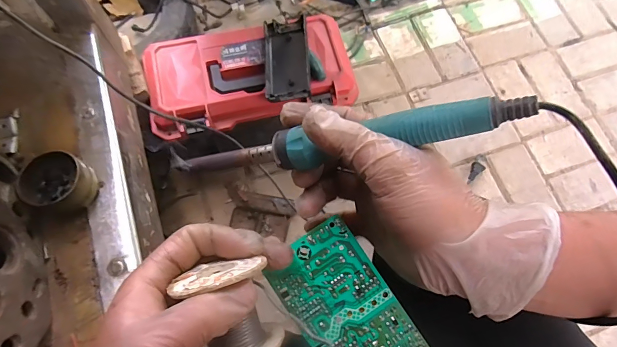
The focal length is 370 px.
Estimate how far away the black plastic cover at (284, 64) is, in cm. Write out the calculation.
Edge pixels: (287, 22), (288, 100)
Physical span ≈ 13.4 cm
Span in pixels = sqrt((288 - 287)^2 + (100 - 22)^2) = 78 px
Distance from the camera = focal length * physical span / span in pixels = 370 * 13.4 / 78 = 63.6 cm
